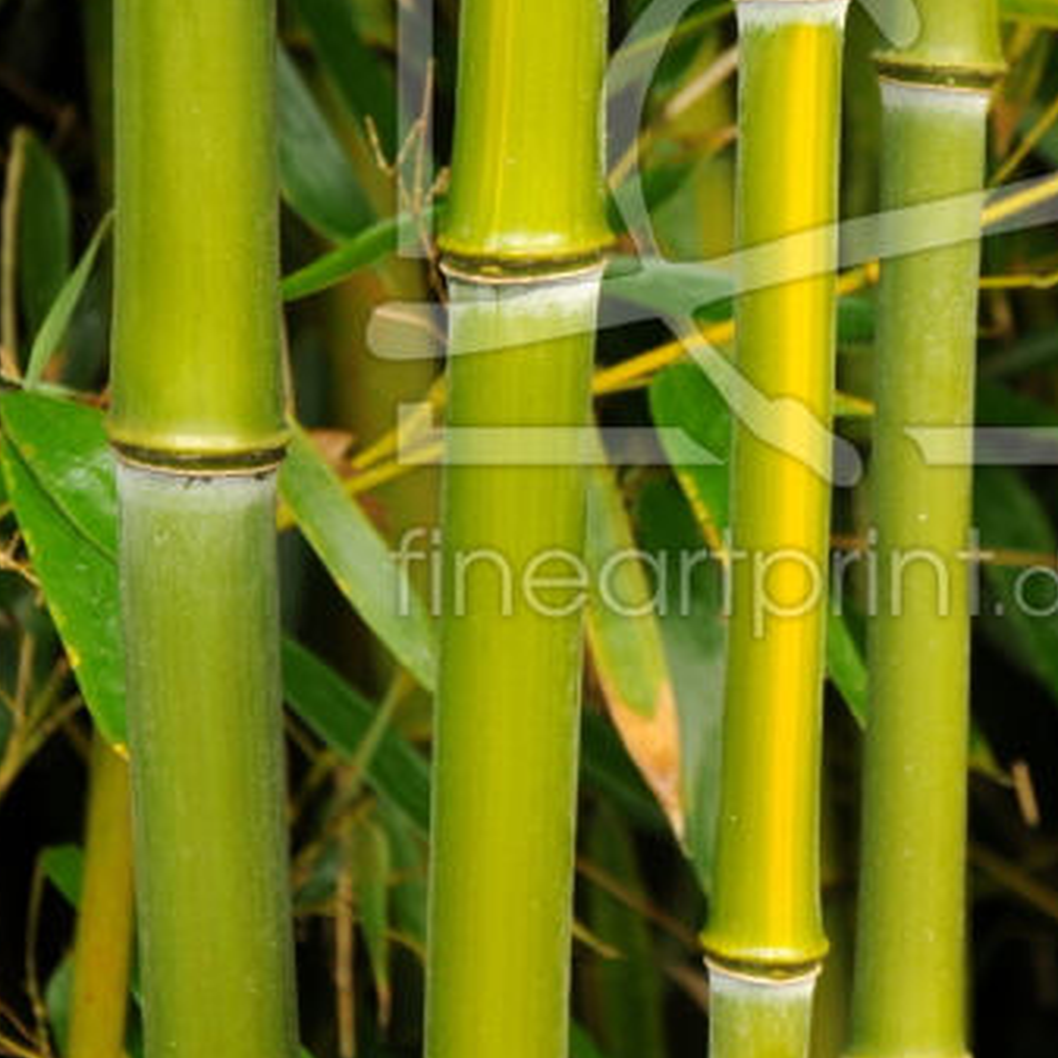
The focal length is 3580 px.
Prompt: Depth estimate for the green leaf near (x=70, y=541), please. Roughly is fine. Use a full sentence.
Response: From where the picture was taken, the green leaf near (x=70, y=541) is about 855 millimetres away.

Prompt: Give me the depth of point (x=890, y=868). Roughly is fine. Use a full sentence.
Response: In camera coordinates, point (x=890, y=868) has a depth of 857 millimetres.

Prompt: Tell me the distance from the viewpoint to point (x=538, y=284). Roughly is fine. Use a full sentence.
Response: Judging by eye, point (x=538, y=284) is 775 millimetres from the camera.

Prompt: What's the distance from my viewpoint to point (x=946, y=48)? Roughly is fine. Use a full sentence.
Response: Point (x=946, y=48) sits 841 millimetres from the camera.

